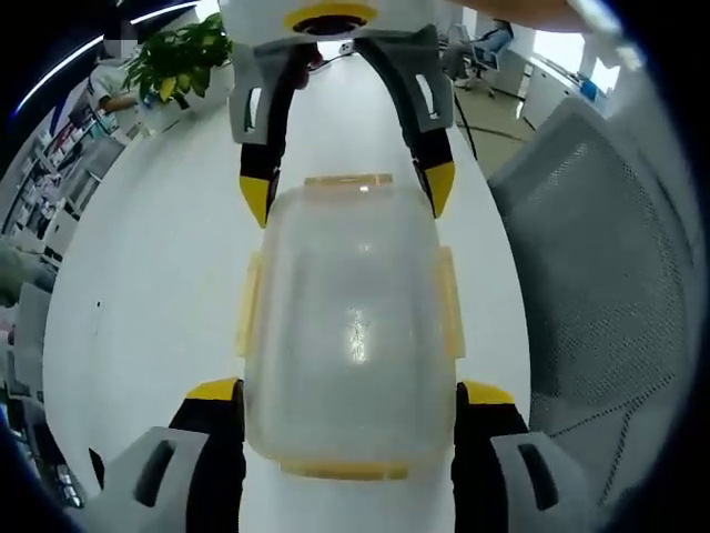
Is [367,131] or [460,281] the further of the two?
[367,131]

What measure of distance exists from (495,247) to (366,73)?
534mm

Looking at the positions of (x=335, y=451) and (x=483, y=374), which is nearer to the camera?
(x=335, y=451)

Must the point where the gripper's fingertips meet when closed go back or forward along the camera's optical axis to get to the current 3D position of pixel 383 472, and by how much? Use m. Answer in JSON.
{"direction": "back", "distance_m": 0.022}

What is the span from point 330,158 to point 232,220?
5.60 inches

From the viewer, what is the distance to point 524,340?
0.161m

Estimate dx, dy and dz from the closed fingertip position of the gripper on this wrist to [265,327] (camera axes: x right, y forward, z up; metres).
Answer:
(-0.056, 0.024, 0.015)

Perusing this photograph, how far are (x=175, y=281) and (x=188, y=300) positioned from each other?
0.122ft

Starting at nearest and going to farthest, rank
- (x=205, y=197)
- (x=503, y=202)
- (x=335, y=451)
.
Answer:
(x=335, y=451) < (x=503, y=202) < (x=205, y=197)

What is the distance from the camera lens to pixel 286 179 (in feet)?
0.860

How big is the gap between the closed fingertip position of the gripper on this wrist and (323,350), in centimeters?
2.6

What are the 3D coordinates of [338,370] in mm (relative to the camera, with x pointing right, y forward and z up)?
(-8, 138, -59)

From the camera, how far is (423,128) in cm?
10.1

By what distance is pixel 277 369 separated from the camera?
0.138 m

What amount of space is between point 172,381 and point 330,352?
18.2 centimetres

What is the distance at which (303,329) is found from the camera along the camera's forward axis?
153 millimetres

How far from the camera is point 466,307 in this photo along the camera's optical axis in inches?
7.10

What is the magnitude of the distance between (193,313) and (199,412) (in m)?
0.169

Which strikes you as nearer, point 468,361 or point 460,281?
point 468,361

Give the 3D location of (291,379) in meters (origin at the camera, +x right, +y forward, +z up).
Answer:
(-0.038, 0.135, -0.066)

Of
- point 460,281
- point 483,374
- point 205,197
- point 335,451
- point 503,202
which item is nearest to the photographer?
point 335,451

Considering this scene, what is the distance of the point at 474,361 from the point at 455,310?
60 millimetres

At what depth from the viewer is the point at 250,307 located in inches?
5.60

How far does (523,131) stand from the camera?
1497 mm

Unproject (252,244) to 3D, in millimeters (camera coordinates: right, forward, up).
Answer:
(-102, 225, 31)

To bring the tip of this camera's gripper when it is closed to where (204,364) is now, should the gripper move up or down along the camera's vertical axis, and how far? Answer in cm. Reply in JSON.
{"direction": "down", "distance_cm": 3.3}

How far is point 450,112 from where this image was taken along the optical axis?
0.301 feet
